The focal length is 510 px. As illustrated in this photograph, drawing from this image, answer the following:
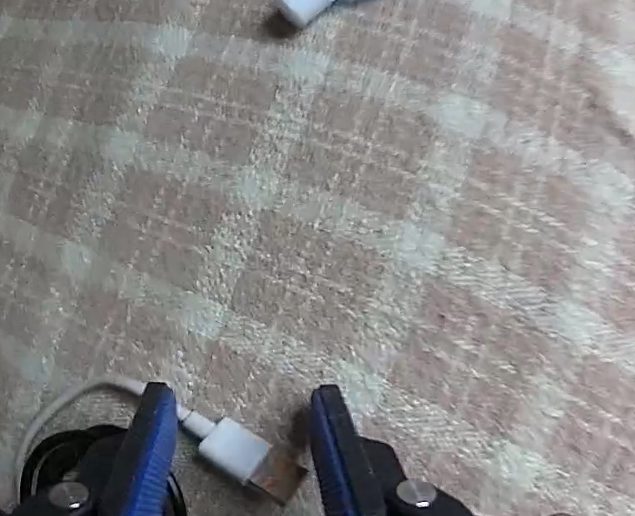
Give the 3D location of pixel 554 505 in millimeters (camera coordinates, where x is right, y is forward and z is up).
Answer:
(69, 121, -67)

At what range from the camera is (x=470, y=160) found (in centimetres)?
13.7

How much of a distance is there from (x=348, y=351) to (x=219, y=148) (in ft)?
0.23

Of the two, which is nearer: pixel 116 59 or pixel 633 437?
pixel 633 437

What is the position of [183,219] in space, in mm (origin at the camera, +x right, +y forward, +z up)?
(-40, 149, 12)

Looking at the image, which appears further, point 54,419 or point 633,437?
point 54,419

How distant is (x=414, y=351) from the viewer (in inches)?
5.25

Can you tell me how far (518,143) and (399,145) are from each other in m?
0.04

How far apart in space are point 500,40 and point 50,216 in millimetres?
157

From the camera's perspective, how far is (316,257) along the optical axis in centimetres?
14.1

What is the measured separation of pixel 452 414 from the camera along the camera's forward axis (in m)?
0.13

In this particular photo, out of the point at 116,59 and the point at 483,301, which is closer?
the point at 483,301

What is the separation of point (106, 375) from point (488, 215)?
122mm

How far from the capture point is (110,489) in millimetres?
78

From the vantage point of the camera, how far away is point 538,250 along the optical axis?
0.13 m

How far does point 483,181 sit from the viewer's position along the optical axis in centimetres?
13.6

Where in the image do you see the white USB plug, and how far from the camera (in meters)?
(240, 446), 0.130 meters

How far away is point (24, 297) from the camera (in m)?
0.16
